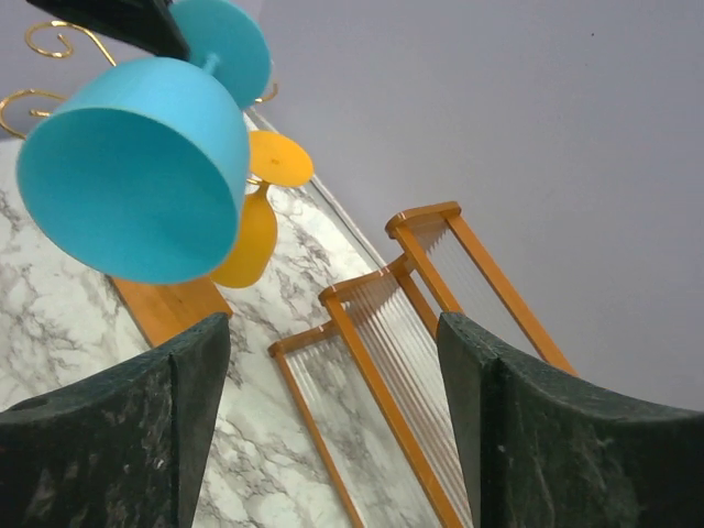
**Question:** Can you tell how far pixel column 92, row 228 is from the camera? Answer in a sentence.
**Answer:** Seen from the camera, pixel column 92, row 228 lies at a depth of 17.6 centimeters.

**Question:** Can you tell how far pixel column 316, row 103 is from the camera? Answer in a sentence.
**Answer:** Seen from the camera, pixel column 316, row 103 lies at a depth of 84.5 centimeters.

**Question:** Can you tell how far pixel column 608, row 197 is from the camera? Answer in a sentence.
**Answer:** Seen from the camera, pixel column 608, row 197 lies at a depth of 52.3 centimeters.

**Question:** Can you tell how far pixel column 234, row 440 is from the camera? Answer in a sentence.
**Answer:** Seen from the camera, pixel column 234, row 440 lies at a depth of 56.7 centimeters.

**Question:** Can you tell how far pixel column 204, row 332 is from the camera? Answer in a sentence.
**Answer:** Seen from the camera, pixel column 204, row 332 lies at a depth of 12.1 centimeters.

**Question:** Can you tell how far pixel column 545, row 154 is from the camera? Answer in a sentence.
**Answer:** Seen from the camera, pixel column 545, row 154 lies at a depth of 56.2 centimeters.

